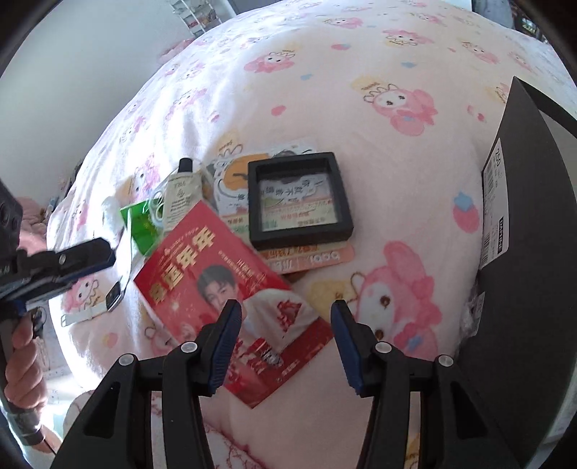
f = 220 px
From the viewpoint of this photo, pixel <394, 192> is 14.9 cm away.
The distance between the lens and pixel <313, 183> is 17.5 cm.
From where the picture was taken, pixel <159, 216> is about 19.2 cm away.
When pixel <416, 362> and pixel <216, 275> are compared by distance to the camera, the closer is pixel <416, 362>.
